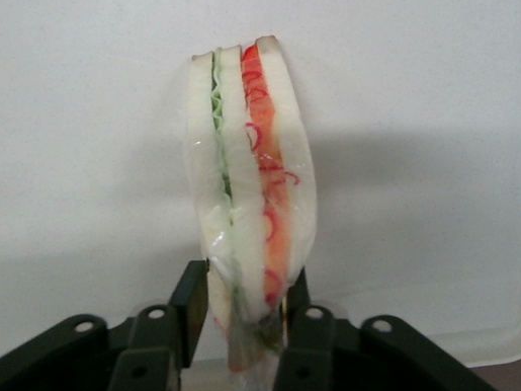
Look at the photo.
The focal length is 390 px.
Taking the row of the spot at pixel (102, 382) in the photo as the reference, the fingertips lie above it.
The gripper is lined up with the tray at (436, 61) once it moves 102 millimetres to the right and 95 millimetres up.
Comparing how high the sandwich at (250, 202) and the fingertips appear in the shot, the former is higher.
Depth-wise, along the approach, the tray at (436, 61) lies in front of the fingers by 72 millimetres.
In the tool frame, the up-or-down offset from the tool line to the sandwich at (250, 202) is 38 millimetres up.
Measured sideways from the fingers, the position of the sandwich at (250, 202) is 2 millimetres to the right.
